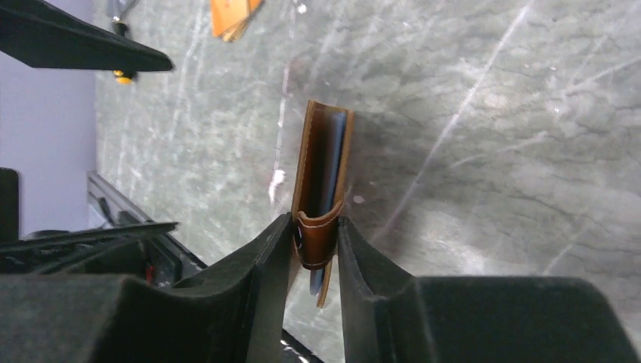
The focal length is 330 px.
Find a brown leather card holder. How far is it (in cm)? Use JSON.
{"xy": [328, 128], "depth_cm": 15.3}
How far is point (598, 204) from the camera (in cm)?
13.5
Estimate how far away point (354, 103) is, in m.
0.21
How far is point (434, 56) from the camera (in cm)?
17.5
